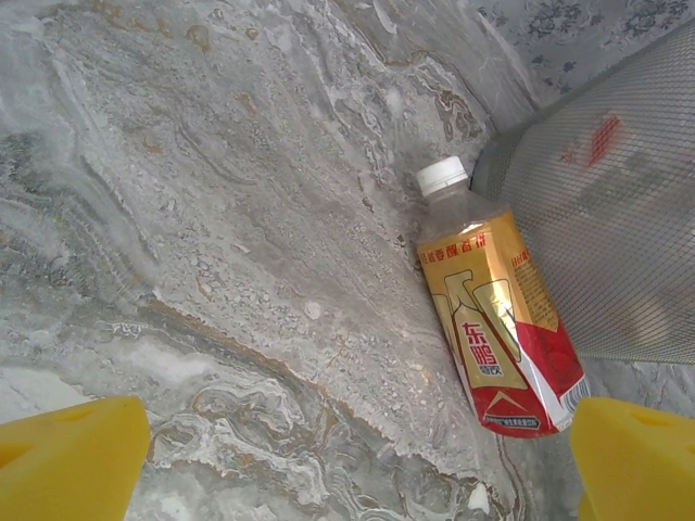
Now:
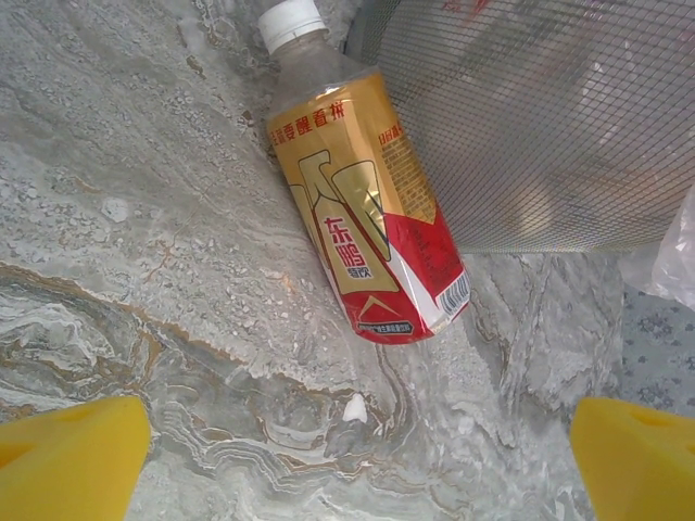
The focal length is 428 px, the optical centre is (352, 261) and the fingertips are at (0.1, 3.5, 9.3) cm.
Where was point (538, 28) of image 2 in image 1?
[647, 182]
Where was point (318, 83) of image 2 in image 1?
[464, 219]
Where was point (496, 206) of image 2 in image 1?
[610, 317]
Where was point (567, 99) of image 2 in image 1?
[676, 229]
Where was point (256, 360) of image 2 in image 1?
[400, 440]
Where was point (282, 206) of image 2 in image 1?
[423, 310]
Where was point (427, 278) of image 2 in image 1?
[552, 379]
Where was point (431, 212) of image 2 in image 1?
[554, 321]
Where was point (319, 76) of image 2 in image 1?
[464, 213]
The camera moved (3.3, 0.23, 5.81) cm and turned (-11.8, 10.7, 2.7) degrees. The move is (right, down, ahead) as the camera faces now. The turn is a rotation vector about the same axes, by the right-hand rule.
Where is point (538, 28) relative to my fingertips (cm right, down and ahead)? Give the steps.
Same point in image 1: (647, 182)
Lens distortion: small
With the camera's turn undone = (647, 182) rotated by (11.8, -10.7, -2.7) degrees = (549, 87)
Disparity in y = 87 - 28 = 59 px
Pixels from centre = 87 - 261 = -174 px
Depth = (focal length * move down - pixels from centre * move ahead) / disparity = (428 * 0.23 - (-174) * 5.81) / 59 = (98.44 - (-1010.94)) / 59 = 1109.38 / 59 = 18.8 cm
Right of the camera: about 8.3 cm
Down from the camera: about -10.4 cm
Offset = (right, down, depth) - fingertips = (8.3, -10.4, 18.8) - (0.1, 3.5, 9.3) = (8.2, -13.9, 9.5) cm
Between the fingers? no
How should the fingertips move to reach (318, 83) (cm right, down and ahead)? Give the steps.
Same point in image 1: (464, 219)
Lens distortion: small
With the camera's turn undone = (464, 219) rotated by (11.8, -10.7, -2.7) degrees = (380, 126)
Disparity in x = 380 - 318 = 62 px
Pixels from centre = 380 - 352 = 28 px
Depth = (focal length * move right - pixels from centre * move ahead) / disparity = (428 * 3.3 - 28 * 5.81) / 62 = (1412.4 - 162.68) / 62 = 1249.72 / 62 = 20.2 cm
Right of the camera = (x - centre x) * depth / focal length = (318 - 352) * 20.2 / 428 = -1.6 cm
Down from the camera = (y - centre y) * depth / focal length = (83 - 261) * 20.2 / 428 = -8.4 cm
Offset = (right, down, depth) - fingertips = (-1.6, -8.4, 20.2) - (0.1, 3.5, 9.3) = (-1.7, -11.9, 10.9) cm
Between the fingers? no
